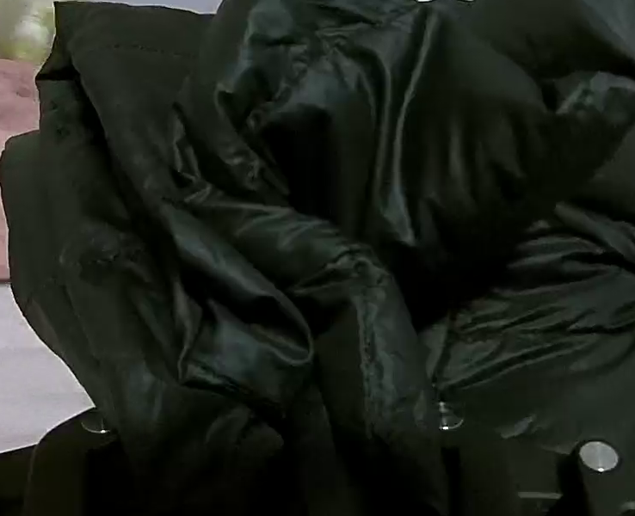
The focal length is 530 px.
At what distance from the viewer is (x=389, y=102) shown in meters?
0.121

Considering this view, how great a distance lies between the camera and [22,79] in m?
0.803

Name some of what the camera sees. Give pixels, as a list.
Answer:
- black puffer jacket (354, 211)

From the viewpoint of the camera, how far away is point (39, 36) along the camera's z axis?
95.2cm

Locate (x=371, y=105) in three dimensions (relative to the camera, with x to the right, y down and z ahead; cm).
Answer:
(1.3, -3.5, 12.0)

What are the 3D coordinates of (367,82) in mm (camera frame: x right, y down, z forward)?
(12, -41, 120)

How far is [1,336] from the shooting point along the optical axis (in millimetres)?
395

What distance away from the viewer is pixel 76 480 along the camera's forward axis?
2.66 inches

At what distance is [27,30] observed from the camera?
924mm

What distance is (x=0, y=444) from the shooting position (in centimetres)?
30.5

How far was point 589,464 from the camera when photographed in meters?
0.072
